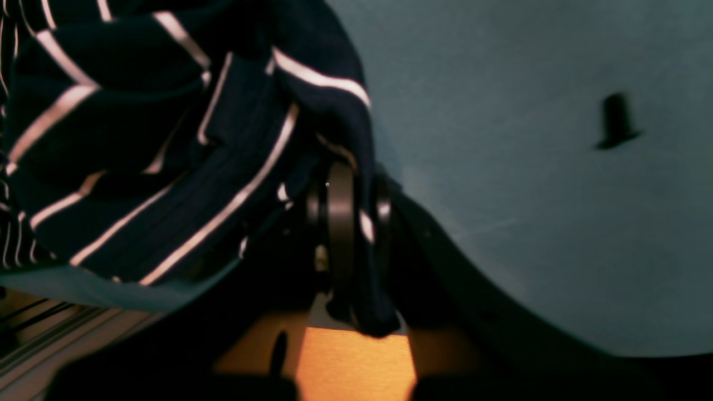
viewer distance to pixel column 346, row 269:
0.09 meters
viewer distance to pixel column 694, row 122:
0.10 meters
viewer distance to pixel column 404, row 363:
0.16 meters
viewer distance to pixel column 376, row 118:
0.13 meters
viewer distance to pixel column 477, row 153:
0.12 meters
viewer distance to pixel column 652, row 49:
0.10 meters
